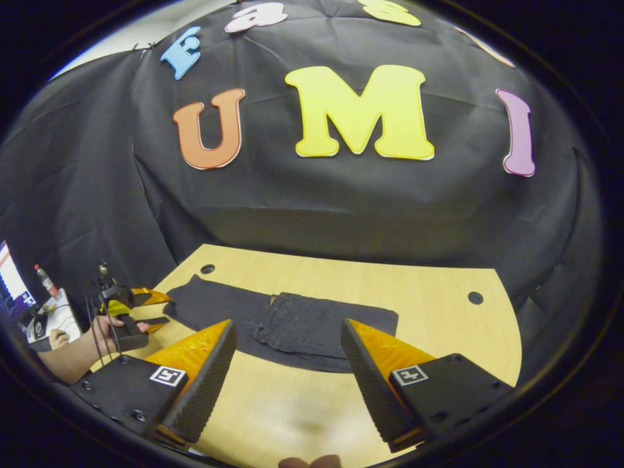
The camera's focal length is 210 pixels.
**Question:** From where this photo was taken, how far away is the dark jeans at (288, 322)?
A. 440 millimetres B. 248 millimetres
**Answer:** A

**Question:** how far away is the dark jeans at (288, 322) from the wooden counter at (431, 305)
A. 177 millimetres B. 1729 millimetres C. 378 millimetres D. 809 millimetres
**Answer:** C

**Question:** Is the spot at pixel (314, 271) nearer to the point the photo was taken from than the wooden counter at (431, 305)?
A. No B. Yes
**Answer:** A

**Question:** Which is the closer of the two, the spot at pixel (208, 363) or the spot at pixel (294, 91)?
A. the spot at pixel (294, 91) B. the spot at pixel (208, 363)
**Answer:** B

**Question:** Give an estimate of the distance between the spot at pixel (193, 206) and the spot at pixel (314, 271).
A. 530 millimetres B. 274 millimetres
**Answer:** A

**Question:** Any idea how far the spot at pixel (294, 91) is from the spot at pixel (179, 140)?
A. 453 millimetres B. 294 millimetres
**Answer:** A

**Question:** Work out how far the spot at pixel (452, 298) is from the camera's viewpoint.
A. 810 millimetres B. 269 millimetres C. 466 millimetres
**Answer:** C

